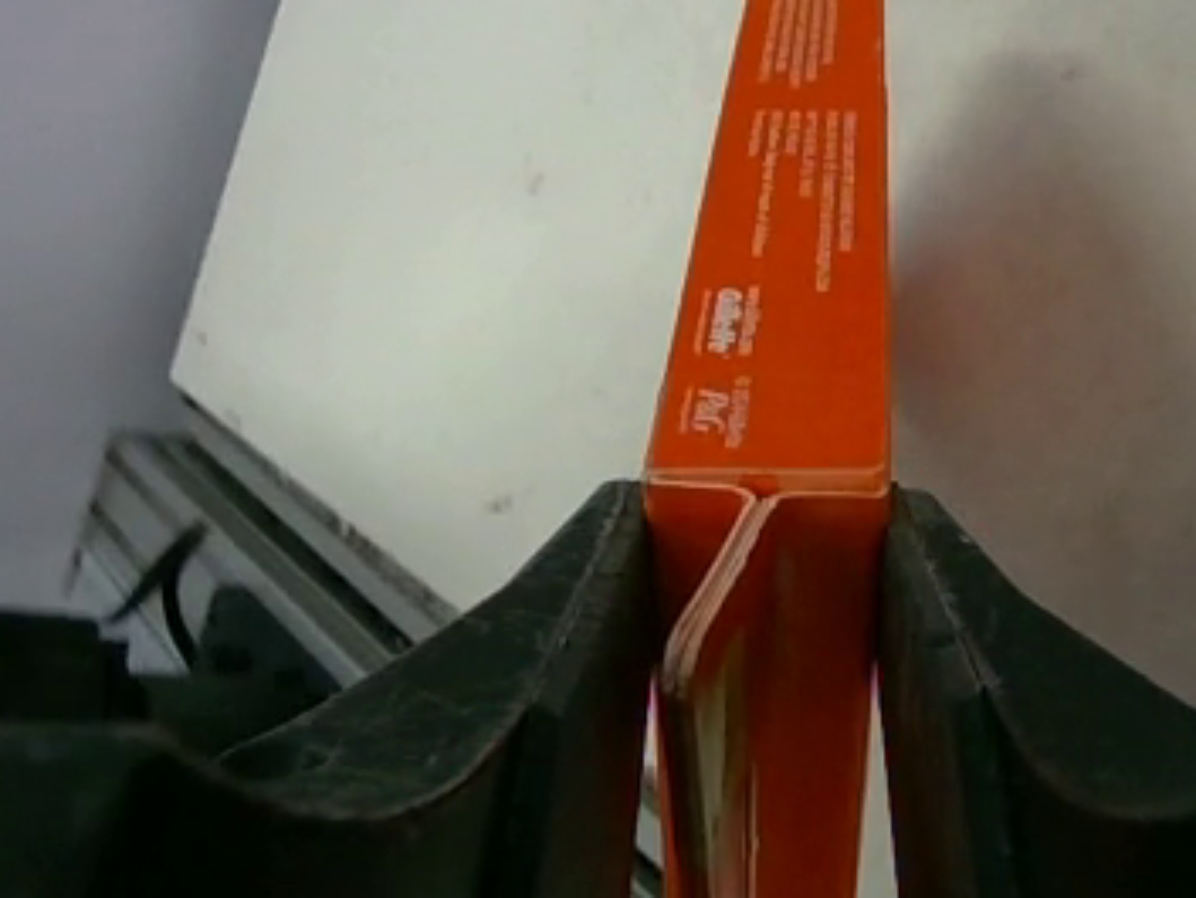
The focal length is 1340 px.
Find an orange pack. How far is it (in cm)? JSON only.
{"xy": [770, 418], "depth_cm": 13.6}
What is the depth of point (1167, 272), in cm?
26.2
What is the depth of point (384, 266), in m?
0.512
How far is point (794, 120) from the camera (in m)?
0.190
